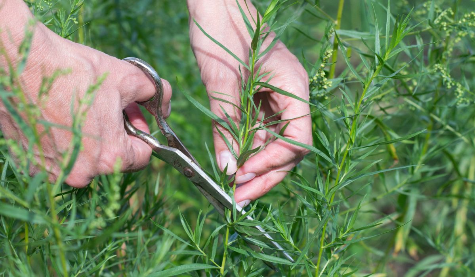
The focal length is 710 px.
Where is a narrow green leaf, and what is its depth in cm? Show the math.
Location: (391, 140)
Edges: (350, 148), (426, 129)
Size in the image = sqrt((426 - 350)^2 + (148 - 129)^2) = 78 px
Physical size: about 5.1 cm
Distance from the camera = focal length * physical size / size in the image = 710 * 5.1 / 78 = 46.4 cm
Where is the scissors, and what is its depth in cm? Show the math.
Location: (183, 154)
Edges: (124, 59), (274, 268)
Size in the image = sqrt((274 - 124)^2 + (268 - 59)^2) = 257 px
Physical size: about 19.9 cm
Distance from the camera = focal length * physical size / size in the image = 710 * 19.9 / 257 = 55.0 cm
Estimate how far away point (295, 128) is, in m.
0.537
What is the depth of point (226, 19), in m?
0.564
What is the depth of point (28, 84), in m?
0.482
